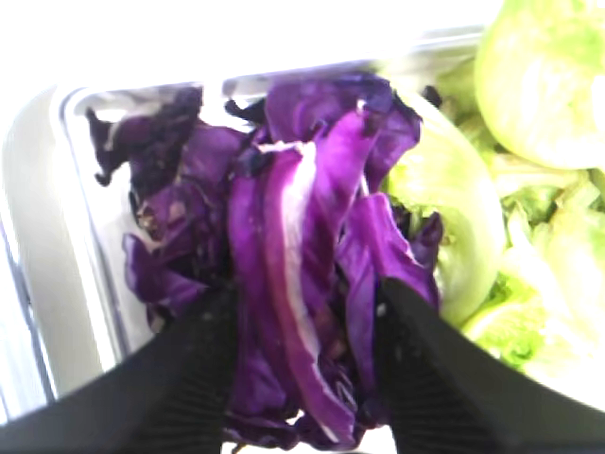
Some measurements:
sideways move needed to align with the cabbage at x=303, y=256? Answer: Left 0.001 m
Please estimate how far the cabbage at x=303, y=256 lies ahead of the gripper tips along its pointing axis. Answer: 0.019 m
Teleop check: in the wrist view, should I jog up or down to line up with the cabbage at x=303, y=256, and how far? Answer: Up 0.006 m
